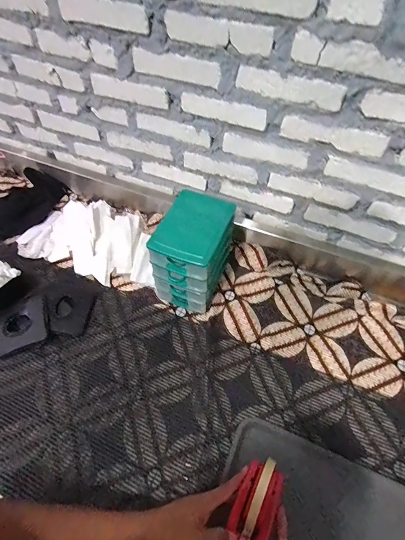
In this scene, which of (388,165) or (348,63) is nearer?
(348,63)

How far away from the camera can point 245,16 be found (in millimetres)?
481

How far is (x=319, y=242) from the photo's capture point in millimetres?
774

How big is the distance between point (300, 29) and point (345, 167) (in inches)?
10.04

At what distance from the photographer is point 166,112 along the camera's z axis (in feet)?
2.182

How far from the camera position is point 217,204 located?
0.666 meters

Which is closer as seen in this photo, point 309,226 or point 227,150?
point 227,150

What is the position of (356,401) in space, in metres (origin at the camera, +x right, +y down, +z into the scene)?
(0.326, 0.278, 0.624)

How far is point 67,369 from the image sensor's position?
644mm

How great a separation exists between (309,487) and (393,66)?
70.6 centimetres

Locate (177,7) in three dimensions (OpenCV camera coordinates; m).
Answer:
(-0.042, -0.447, 0.503)

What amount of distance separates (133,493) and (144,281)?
44.7 centimetres

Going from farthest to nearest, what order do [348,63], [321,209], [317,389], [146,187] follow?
[146,187] > [321,209] > [317,389] > [348,63]

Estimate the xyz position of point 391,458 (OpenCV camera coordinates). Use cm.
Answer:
(35.7, 35.7, 55.9)

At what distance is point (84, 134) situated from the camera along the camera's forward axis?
0.842 metres

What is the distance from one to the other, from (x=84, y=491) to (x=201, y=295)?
41.7cm

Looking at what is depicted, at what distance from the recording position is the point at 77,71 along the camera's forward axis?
657 millimetres

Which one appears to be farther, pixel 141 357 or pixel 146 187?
pixel 146 187

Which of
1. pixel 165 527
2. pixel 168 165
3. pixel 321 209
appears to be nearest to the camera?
pixel 165 527

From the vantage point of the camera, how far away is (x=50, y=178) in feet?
3.308

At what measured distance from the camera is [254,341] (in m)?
0.696

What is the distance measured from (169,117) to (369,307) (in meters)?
0.668

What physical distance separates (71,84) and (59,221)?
36.9 centimetres
